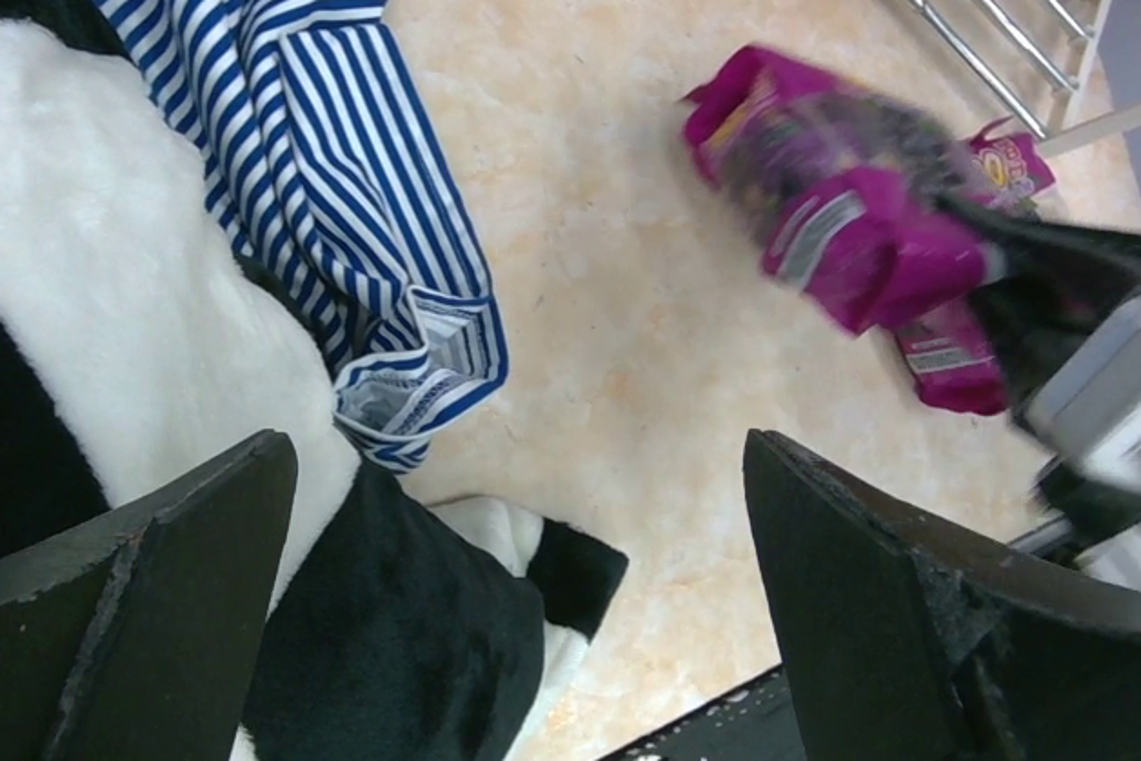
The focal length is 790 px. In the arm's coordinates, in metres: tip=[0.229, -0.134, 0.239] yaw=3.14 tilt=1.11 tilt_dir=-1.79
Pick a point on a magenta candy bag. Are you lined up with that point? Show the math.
Magenta candy bag: pixel (829, 160)
Where the gripper would land if lowered vertically: (383, 467)
Offset right in the picture ≈ 0.177 m
Offset up in the picture ≈ 0.127 m
Picture right, in the arm's axes = (cos(yaw), sin(yaw)) = (cos(3.14), sin(3.14)) = (-1.000, 0.002)
Picture up, in the arm's axes = (-sin(yaw), cos(yaw)) = (-0.002, -1.000)
Move = offset right · picture right + offset up · picture up = 0.177 · (-1.000, 0.002) + 0.127 · (-0.002, -1.000) = (-0.177, -0.127) m
New position = tip + move = (0.229, -0.134) + (-0.177, -0.127) = (0.052, -0.261) m
Distance to move = √((-0.177)² + (-0.127)²) = 0.218 m
Lined up (within 0.02 m)? 0.218 ≥ 0.02, so no
